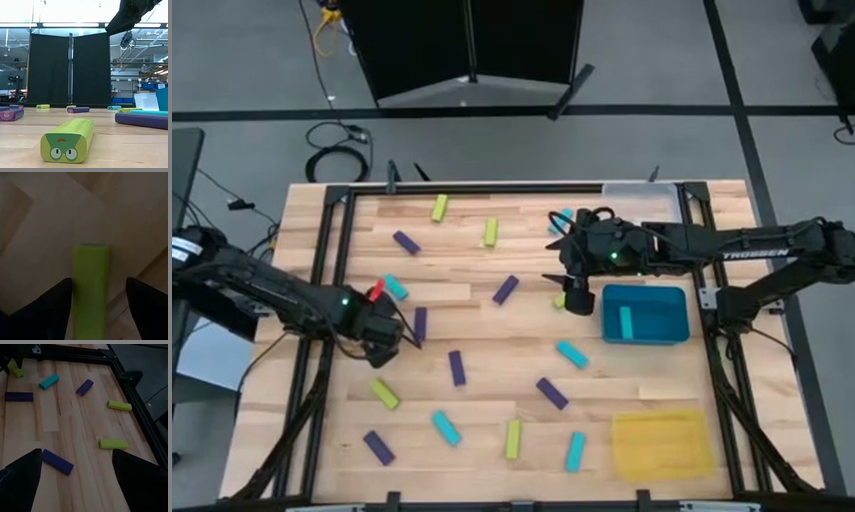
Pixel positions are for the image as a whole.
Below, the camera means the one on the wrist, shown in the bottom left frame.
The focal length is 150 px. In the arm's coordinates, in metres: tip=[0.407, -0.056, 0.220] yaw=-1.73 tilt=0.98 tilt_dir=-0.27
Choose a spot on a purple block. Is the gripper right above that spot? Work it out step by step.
Purple block: at (57, 461)
Spot straight below the gripper: (49, 505)
Offset right in the image ≈ 0.010 m
Offset up in the image ≈ 0.084 m
Image right, in the arm's axes = (cos(yaw), sin(yaw)) = (cos(-1.73), sin(-1.73)) = (-0.159, -0.987)
Image up, in the arm's axes = (-sin(yaw), cos(yaw)) = (0.987, -0.159)
Move = offset right * image right + offset up * image up = 0.010 * (-0.159, -0.987) + 0.084 * (0.987, -0.159) = (0.081, -0.023) m
New position = tip + move = (0.407, -0.056) + (0.081, -0.023) = (0.488, -0.079) m
Distance to move = sqrt(0.081^2 + (-0.023)^2) = 0.084 m
Lined up (within 0.02 m)? 0.084 >= 0.02, so no
